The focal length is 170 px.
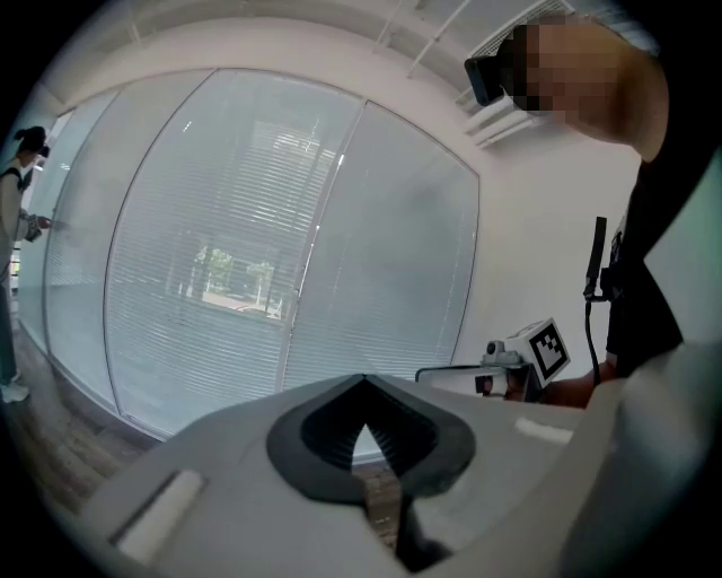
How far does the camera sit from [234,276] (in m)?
0.594

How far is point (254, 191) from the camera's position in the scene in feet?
1.955

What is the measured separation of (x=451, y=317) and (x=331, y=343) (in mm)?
759

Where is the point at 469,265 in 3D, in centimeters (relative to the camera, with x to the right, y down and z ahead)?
(72.6, -15.4, 105.1)

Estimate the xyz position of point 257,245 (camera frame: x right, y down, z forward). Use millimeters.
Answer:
(-433, -176, 622)

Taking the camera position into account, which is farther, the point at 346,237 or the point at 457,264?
the point at 457,264

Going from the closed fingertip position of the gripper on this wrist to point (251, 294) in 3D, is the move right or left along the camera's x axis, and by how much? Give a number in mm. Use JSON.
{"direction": "left", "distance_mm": 468}

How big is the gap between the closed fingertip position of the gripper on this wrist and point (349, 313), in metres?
0.669

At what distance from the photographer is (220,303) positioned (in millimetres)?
575

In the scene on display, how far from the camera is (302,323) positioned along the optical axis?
0.703m

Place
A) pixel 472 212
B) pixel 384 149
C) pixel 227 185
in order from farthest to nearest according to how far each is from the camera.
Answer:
pixel 472 212
pixel 384 149
pixel 227 185

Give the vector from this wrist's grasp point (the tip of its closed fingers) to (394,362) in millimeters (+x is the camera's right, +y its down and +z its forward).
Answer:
(159, 352, 763)

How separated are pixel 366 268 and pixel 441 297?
510 millimetres

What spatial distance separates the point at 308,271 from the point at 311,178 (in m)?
0.425

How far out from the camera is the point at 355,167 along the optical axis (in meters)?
0.742

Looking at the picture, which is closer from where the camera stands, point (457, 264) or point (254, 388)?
point (254, 388)

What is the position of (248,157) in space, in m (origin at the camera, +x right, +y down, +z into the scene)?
(-0.515, -0.588, 0.566)

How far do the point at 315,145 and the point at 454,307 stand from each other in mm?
1201

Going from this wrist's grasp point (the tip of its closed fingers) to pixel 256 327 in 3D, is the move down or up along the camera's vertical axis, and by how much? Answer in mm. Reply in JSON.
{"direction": "down", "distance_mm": 112}

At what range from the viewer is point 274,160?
0.611 m

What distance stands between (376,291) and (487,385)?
0.666m

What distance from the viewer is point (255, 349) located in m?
0.633

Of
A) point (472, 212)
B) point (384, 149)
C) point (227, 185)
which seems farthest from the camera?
point (472, 212)

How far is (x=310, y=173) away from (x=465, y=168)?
1.143 meters

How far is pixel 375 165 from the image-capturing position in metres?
0.776

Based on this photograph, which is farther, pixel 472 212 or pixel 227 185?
pixel 472 212

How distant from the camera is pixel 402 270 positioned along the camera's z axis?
2.816ft
